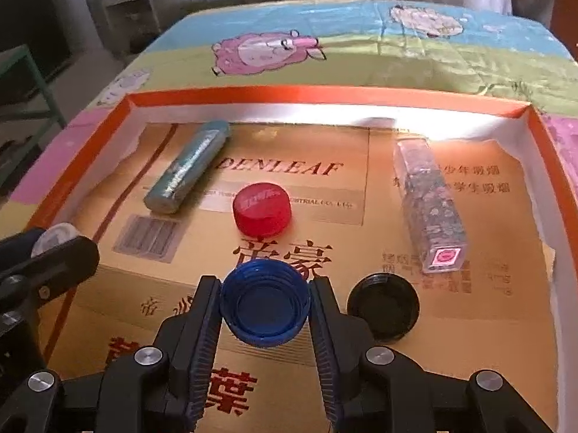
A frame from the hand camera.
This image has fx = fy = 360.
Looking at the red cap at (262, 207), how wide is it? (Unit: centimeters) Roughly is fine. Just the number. 3
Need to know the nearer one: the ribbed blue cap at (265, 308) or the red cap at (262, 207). ribbed blue cap
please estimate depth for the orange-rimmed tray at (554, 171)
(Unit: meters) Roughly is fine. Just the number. 0.15
